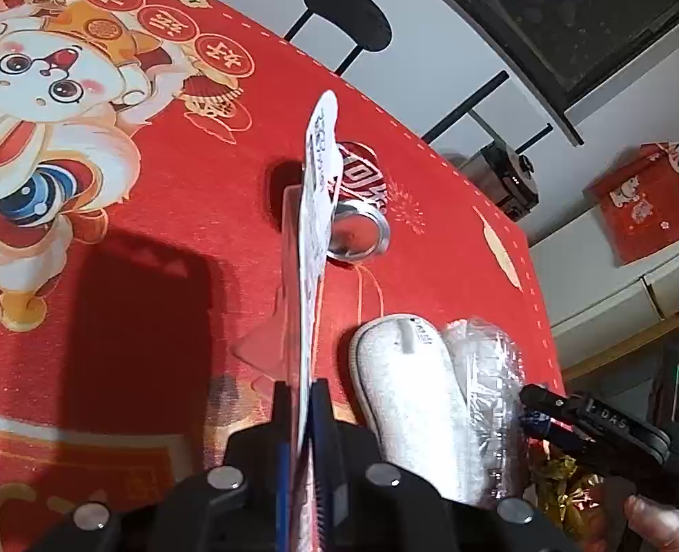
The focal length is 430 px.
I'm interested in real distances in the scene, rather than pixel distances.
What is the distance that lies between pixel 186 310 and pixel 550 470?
387 millimetres

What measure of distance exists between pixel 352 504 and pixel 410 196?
18.26 inches

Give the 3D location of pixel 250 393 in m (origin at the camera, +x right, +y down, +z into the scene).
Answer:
(-0.051, 0.068, 0.234)

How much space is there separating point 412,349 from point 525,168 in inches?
50.92

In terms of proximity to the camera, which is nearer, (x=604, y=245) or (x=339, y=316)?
(x=339, y=316)

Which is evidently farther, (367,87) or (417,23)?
(367,87)

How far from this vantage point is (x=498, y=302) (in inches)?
20.72

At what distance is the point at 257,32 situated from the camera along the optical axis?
0.479m

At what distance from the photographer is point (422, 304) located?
40.1 centimetres

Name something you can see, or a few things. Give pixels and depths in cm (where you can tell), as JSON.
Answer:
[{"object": "white glasses case", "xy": [407, 392]}, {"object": "clear plastic sleeve", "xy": [317, 207]}, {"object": "red printed tablecloth", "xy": [159, 89], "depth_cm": 30.7}]

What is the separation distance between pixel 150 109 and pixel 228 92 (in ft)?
0.324

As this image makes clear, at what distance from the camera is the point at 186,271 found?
9.65 inches

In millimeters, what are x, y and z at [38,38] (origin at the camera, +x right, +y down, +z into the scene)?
(-240, -202, 243)

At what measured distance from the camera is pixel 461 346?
0.332 metres

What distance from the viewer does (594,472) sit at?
30.3 centimetres

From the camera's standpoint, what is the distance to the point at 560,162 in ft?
5.514

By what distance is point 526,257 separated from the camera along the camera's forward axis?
706 mm

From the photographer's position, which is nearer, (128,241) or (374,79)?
(128,241)
